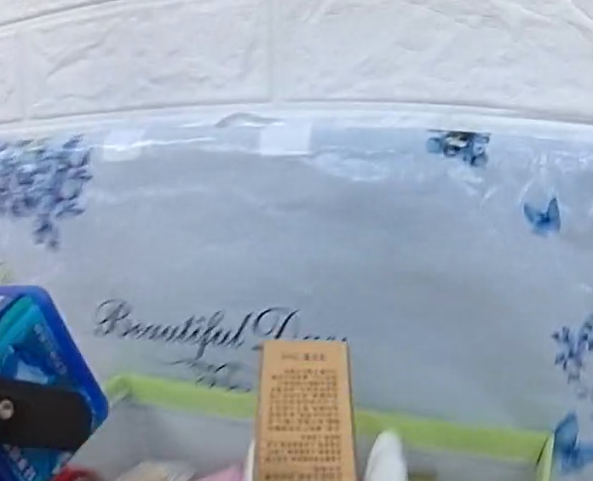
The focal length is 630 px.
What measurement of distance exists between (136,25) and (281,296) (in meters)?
0.198

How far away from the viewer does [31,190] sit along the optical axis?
0.410m

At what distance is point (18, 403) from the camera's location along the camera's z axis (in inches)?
5.46

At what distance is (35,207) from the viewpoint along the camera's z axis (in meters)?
0.411

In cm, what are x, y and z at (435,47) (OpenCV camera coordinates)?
(7.4, -10.6, 32.6)

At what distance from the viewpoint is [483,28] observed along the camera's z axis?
31.4 centimetres

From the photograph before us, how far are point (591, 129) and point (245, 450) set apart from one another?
0.915 feet

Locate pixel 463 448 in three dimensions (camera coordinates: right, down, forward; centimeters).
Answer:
(9.3, 11.3, 32.9)

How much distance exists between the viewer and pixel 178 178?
0.369m

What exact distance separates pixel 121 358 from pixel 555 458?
0.930ft

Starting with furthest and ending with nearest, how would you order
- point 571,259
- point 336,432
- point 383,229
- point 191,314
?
point 191,314
point 383,229
point 571,259
point 336,432

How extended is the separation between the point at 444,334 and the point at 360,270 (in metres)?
0.057

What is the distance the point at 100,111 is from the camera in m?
0.407

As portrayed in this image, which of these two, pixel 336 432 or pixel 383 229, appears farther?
pixel 383 229

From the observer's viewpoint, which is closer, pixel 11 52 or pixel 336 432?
pixel 336 432

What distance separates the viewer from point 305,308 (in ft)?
1.166

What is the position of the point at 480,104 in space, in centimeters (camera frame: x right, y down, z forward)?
(9.6, -7.5, 32.4)

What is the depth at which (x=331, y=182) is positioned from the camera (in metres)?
0.337

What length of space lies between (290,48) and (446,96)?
0.304 feet

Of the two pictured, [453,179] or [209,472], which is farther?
[209,472]

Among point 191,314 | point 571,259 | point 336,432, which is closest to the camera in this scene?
point 336,432

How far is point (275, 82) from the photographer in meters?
0.362

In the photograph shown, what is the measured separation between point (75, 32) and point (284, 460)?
36.5 centimetres
